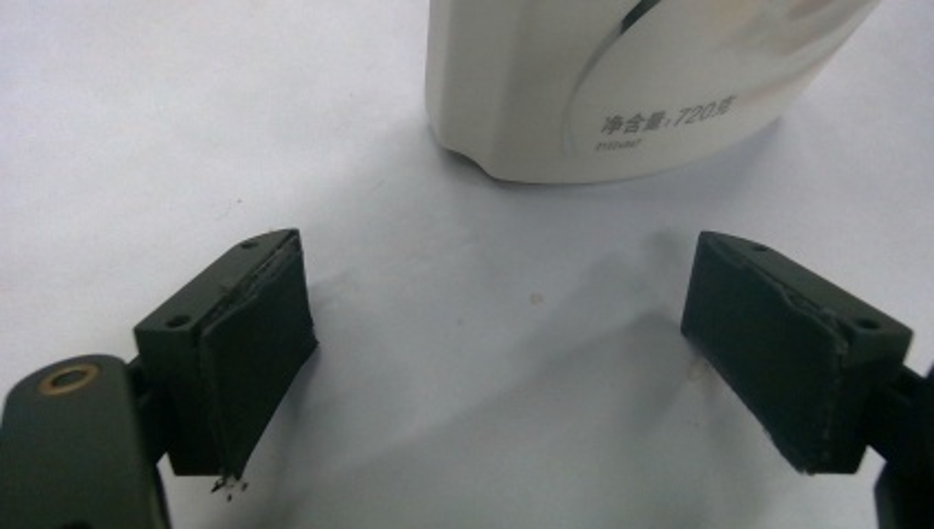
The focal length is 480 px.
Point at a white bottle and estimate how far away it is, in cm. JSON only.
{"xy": [589, 91], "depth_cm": 9.0}
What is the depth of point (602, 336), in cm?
10.6
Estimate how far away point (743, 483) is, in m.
0.094
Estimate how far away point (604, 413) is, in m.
0.099
